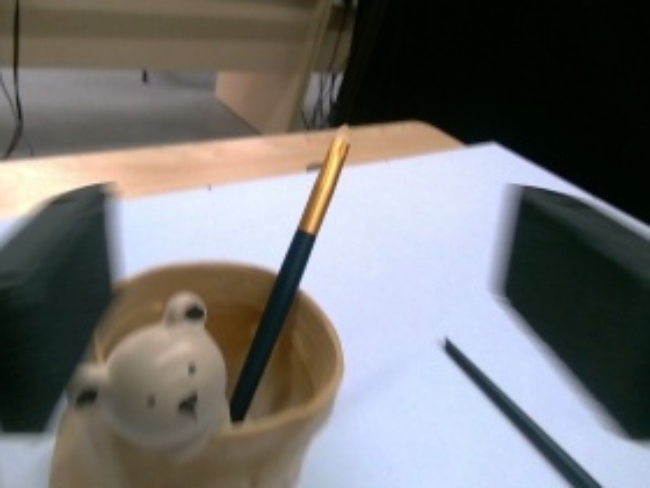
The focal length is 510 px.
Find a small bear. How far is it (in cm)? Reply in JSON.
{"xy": [156, 389], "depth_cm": 10.5}
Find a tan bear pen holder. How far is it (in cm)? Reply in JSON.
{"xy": [251, 454], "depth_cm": 13.0}
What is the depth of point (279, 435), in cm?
13.2
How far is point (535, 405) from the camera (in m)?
0.260
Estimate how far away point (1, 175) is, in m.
0.363
